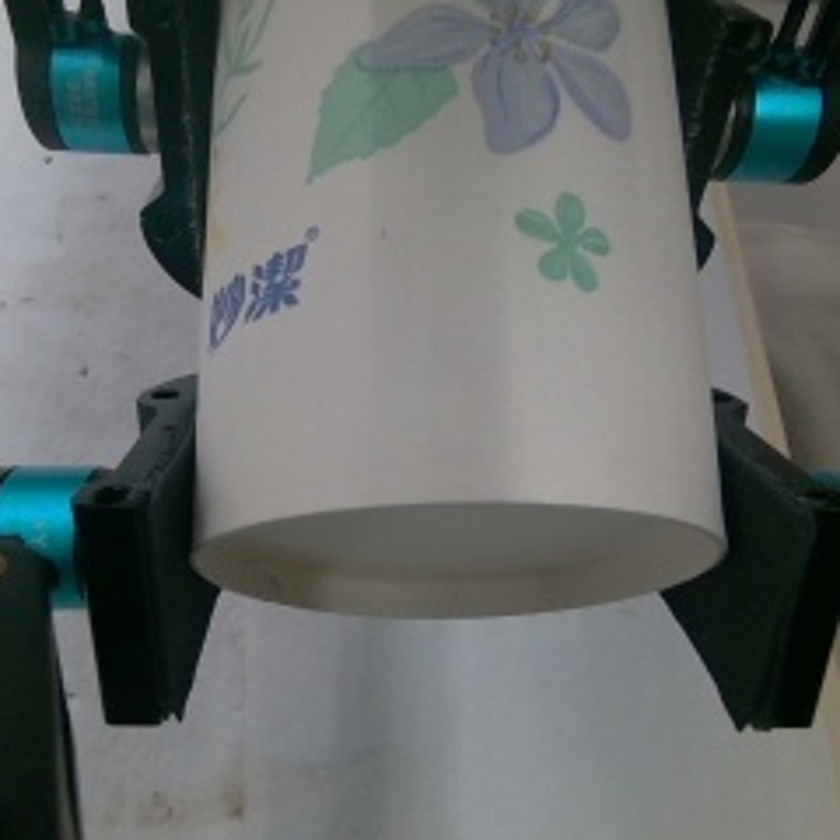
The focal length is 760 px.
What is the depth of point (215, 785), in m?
0.168
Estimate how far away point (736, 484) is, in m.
0.076
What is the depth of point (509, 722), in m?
0.177
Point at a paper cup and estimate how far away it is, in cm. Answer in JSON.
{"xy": [460, 428], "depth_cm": 5.7}
